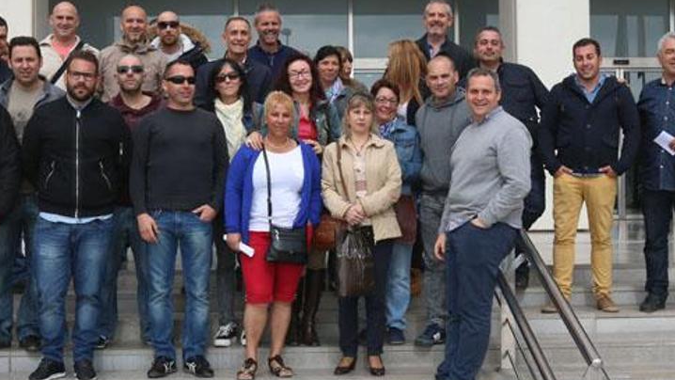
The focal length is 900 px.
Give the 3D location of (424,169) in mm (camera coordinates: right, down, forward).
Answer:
(583, -136, 6063)

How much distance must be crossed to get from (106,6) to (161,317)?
995 cm

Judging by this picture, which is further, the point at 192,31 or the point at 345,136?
the point at 192,31

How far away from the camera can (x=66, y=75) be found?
225 inches

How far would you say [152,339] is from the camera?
18.7 feet

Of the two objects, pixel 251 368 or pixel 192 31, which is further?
pixel 192 31

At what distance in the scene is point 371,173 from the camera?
5703 mm

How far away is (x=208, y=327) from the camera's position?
19.0 feet

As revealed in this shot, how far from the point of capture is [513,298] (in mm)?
5488

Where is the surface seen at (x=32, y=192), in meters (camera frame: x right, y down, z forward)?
(-2.04, 0.02, 5.95)

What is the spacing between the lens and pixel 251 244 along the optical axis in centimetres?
560

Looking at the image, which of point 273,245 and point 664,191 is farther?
point 664,191

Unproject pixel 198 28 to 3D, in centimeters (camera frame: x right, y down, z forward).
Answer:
(-228, -265, 1474)

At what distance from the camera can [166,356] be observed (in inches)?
225

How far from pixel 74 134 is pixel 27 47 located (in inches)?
29.8

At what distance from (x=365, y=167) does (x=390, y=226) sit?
0.40 metres

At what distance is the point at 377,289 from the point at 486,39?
79.6 inches

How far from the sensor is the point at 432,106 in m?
6.05

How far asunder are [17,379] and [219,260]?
1486 millimetres

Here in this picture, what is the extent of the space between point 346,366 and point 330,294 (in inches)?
37.3

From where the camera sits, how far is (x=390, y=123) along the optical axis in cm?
618
